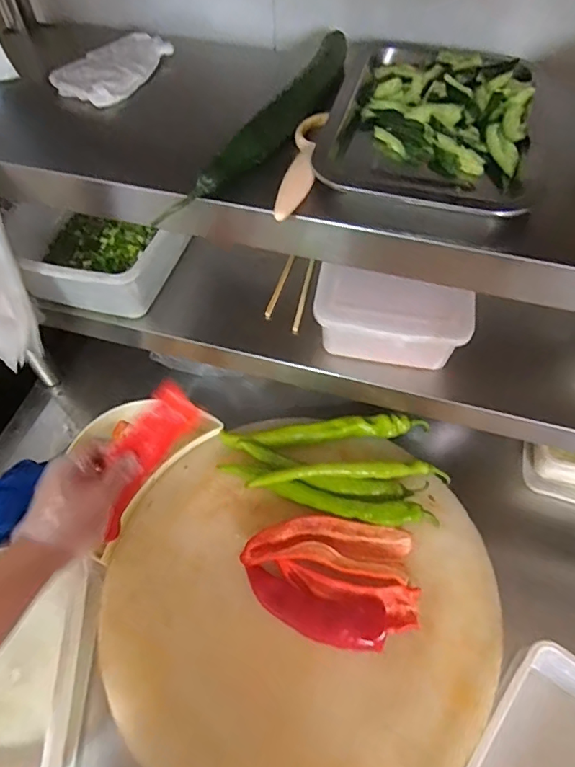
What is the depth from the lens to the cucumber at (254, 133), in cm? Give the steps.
Opposite edges: (336, 30), (154, 226)
Real size across the line of sight ≈ 25.1 cm
Size in pixels = √((336 − 154)² + (226 − 30)²) = 267 px
Focal length ≈ 510 px
Distance from the camera = focal length × real size ÷ size in pixels = 510 × 25.1 ÷ 267 = 47.9 cm
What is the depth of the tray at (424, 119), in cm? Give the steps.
Opposite edges: (315, 145), (530, 145)
Real size across the line of sight ≈ 20.8 cm
Size in pixels = 530 − 315 = 215 px
Distance from the camera = focal length × real size ÷ size in pixels = 510 × 20.8 ÷ 215 = 49.3 cm
